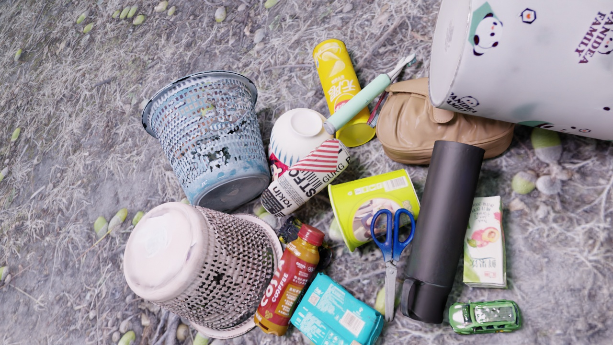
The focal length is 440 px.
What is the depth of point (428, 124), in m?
0.638
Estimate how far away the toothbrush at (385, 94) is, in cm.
77.1
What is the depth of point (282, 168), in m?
0.779
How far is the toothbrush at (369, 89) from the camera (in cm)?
74.4
